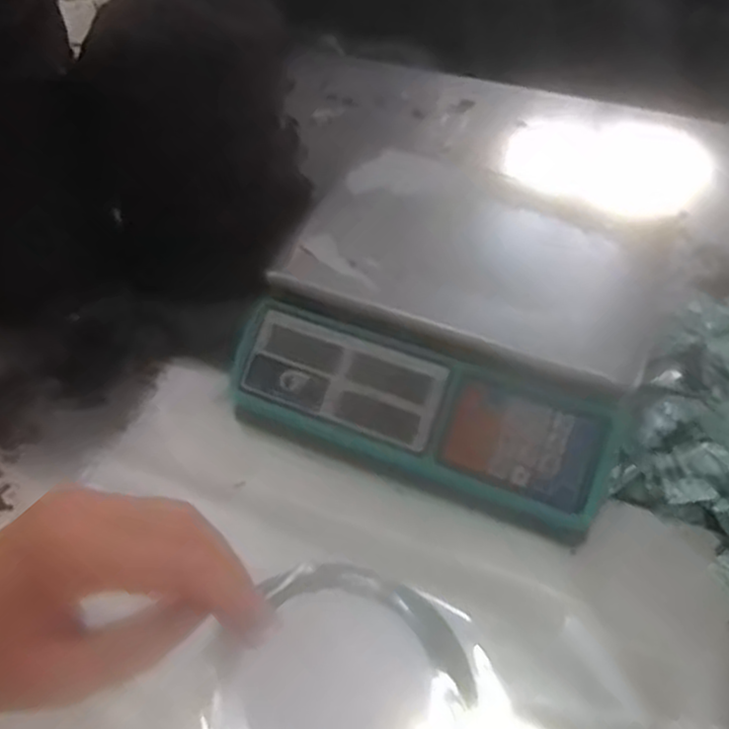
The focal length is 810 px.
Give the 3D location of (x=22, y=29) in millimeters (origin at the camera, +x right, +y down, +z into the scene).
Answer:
(-293, -286, 652)

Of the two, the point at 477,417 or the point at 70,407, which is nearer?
the point at 477,417

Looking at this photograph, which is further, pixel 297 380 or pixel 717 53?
pixel 717 53

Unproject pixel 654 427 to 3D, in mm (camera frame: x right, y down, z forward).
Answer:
(241, 51, 708)

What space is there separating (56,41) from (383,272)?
1.195 feet

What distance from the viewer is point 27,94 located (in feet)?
2.28

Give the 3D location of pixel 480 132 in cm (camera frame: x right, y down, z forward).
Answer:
(15.2, -30.9, 106.7)

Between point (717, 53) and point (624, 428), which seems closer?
point (624, 428)

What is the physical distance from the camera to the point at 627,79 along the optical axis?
1.55m

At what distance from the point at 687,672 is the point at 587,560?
94mm

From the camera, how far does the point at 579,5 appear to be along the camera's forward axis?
1.51 meters

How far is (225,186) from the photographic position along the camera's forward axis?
80.3 cm

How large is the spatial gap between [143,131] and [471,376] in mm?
381

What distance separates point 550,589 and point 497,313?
22.2 cm

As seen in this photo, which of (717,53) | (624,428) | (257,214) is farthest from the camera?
(717,53)

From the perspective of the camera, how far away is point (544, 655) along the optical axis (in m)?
0.61

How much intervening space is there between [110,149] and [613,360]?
49.2 cm

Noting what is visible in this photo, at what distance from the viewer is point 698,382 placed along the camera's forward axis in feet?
2.44

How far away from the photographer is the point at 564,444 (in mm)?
649

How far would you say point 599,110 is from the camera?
3.536ft

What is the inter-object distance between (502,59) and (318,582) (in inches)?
52.24

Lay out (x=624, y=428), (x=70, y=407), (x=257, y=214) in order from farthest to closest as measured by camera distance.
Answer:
(x=257, y=214) → (x=70, y=407) → (x=624, y=428)

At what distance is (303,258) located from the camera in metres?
0.72
